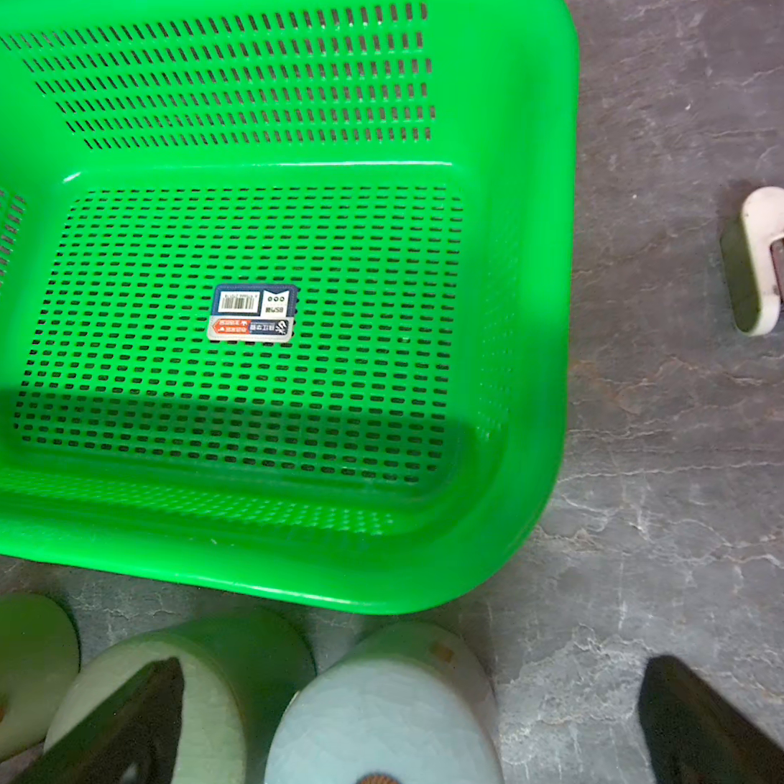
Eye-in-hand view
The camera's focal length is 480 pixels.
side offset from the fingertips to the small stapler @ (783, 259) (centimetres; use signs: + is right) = 18.4
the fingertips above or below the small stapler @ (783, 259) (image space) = below
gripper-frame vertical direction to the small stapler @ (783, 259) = up
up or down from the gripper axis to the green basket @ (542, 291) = up
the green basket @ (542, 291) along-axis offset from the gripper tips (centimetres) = 11.3
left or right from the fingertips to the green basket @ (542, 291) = right
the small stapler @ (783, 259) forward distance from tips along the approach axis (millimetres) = 183
